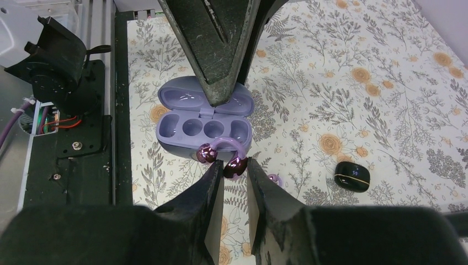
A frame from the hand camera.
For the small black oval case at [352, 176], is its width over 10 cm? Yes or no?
No
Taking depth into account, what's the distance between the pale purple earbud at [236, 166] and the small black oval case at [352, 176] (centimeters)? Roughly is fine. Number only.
29
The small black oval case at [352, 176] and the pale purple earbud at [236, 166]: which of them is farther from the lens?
small black oval case
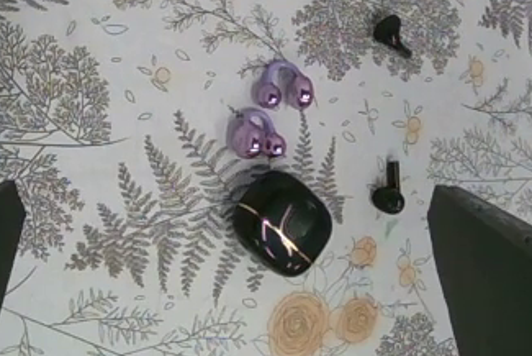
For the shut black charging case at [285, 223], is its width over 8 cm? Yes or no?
No
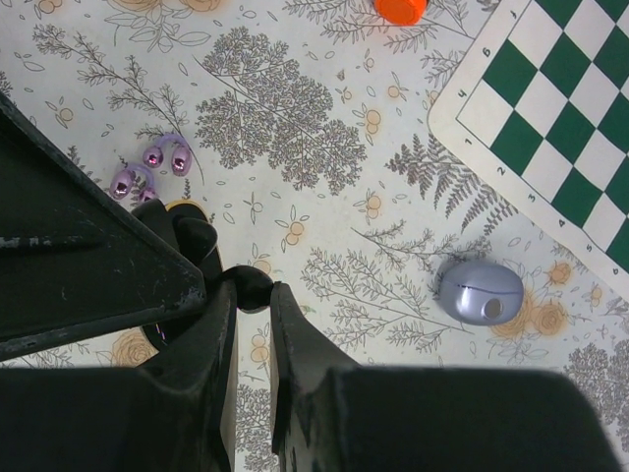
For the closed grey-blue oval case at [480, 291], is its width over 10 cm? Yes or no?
No
